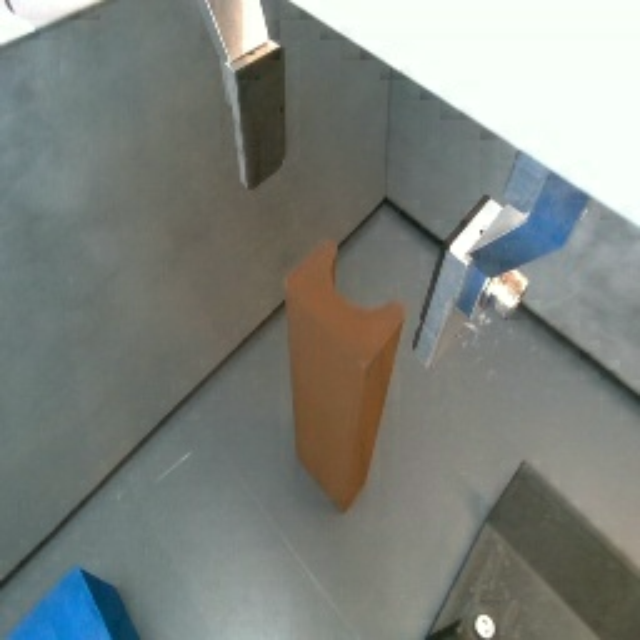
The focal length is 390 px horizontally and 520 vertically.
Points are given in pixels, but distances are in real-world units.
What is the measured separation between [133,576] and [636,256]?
16.26 inches

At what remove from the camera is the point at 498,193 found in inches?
14.03

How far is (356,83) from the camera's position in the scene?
0.39m

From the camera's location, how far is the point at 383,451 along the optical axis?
29.6 cm

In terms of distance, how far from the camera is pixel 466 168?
1.214 feet

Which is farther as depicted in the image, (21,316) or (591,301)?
(591,301)

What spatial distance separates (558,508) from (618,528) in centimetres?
6.9

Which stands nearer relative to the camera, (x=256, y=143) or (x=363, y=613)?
(x=256, y=143)

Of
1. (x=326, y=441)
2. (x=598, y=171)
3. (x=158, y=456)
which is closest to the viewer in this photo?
(x=598, y=171)

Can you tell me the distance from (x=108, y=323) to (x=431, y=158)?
0.31 metres

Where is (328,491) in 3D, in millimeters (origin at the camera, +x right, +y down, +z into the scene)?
(11, 88, 272)

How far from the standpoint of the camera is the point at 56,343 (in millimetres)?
260

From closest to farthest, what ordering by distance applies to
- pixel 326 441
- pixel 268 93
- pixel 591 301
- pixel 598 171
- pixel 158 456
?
pixel 598 171 → pixel 268 93 → pixel 326 441 → pixel 158 456 → pixel 591 301

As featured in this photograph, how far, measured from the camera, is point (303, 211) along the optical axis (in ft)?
1.18

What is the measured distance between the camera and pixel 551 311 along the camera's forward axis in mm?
334

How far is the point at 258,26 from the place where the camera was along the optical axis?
0.12 metres

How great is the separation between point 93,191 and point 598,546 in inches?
14.43

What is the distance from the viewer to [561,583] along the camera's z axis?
0.24 meters

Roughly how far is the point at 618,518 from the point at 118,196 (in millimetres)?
393

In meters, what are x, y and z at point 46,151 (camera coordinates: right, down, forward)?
(-0.174, -0.084, 0.254)

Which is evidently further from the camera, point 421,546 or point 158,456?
point 158,456

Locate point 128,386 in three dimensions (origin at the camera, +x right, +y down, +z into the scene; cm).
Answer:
(-13.5, 3.5, 28.6)

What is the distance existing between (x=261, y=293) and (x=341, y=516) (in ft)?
0.50
